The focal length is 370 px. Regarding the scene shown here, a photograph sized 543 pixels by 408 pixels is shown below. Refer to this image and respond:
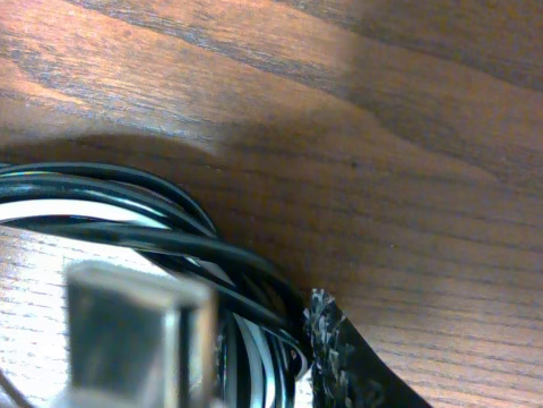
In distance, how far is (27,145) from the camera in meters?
0.088

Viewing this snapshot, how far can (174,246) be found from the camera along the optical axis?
89mm

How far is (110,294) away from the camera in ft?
0.312

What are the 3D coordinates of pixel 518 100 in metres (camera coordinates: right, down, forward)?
(0.058, -0.024, 0.087)

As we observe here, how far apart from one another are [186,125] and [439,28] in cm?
6.3

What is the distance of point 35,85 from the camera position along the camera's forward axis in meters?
0.085

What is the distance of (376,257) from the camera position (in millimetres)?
94

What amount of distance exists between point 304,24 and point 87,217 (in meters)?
0.069

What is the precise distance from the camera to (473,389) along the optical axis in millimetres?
102

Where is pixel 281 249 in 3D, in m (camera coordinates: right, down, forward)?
(0.002, 0.012, 0.094)

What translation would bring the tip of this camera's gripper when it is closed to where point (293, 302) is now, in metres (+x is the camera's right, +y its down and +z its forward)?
(0.009, -0.009, 0.000)

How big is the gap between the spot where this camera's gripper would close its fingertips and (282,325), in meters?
0.007

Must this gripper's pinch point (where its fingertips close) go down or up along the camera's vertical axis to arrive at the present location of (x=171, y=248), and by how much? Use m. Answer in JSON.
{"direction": "up", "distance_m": 0.024}

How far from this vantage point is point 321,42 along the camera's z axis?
0.084 metres

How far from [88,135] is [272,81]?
46 mm

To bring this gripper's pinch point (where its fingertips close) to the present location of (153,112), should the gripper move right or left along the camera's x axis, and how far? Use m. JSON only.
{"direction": "left", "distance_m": 0.025}

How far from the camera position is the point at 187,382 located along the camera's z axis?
2.39 inches

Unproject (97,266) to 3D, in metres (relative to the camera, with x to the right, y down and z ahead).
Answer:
(-0.046, 0.016, 0.095)

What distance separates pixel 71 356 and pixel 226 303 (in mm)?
48

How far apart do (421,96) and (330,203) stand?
33 millimetres

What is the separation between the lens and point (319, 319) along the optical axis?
0.087 metres
